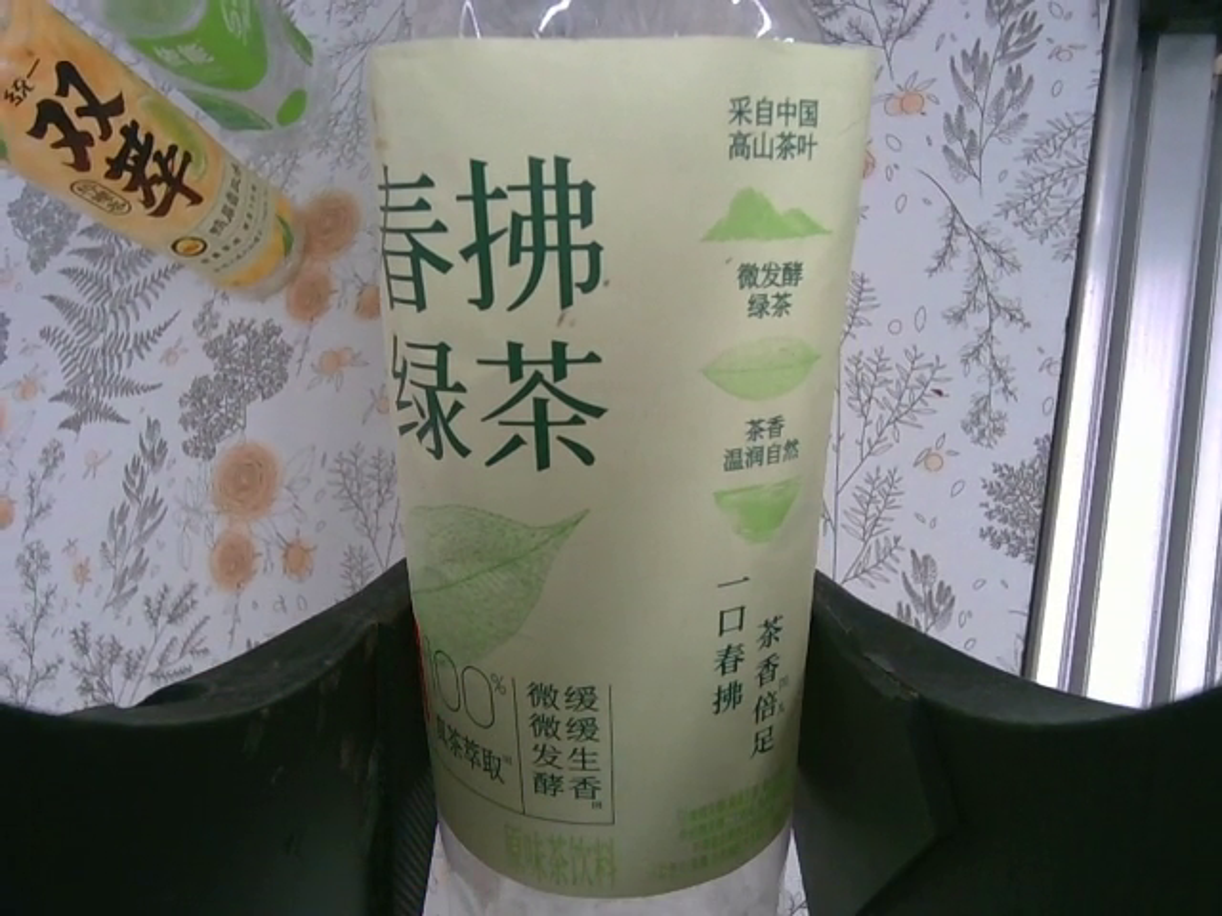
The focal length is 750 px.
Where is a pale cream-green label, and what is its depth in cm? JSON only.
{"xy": [617, 220], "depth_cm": 7.0}
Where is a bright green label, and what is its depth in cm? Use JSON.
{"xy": [218, 52], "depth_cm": 34.8}
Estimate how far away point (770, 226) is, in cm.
7.3
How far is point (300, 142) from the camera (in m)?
0.426
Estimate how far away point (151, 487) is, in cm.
40.9
